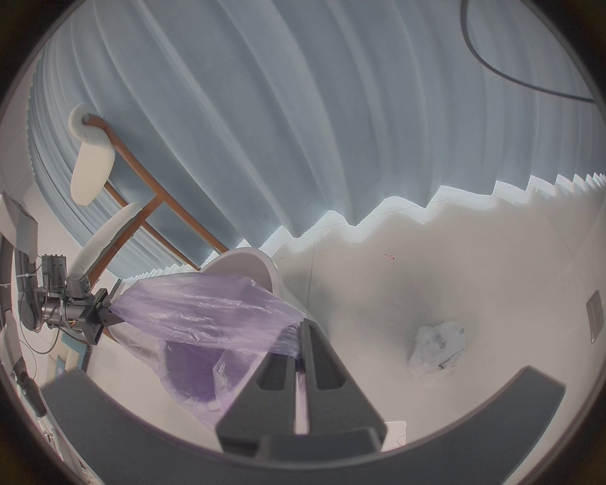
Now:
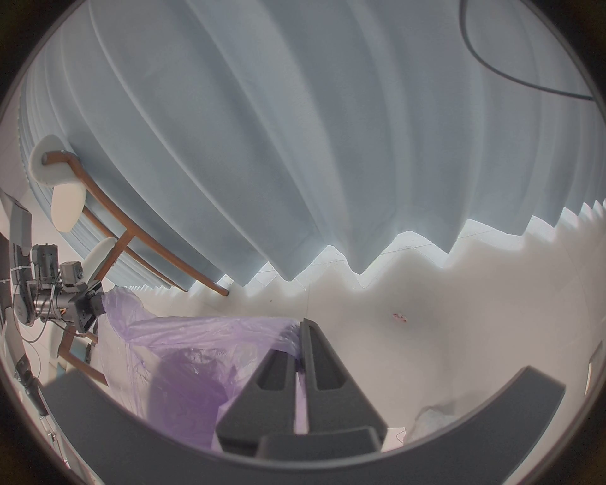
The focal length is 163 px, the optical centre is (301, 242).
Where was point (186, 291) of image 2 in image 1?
[198, 268]
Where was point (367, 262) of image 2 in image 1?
[361, 216]
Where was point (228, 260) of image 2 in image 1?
[247, 225]
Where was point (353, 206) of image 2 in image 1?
[347, 165]
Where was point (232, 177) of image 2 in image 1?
[262, 147]
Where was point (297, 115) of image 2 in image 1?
[311, 105]
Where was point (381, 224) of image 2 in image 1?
[369, 185]
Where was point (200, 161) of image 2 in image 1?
[242, 133]
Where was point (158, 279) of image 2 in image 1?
[171, 256]
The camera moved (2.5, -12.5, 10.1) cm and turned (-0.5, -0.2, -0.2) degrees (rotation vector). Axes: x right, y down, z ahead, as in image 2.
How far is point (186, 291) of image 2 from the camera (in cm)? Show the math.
Match in image 1: (198, 268)
Lens distortion: too large to triangulate
Estimated depth ≈ 70.4 cm
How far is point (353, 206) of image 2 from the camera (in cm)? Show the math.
Match in image 1: (347, 165)
Lens distortion: too large to triangulate
Estimated depth ≈ 24.6 cm
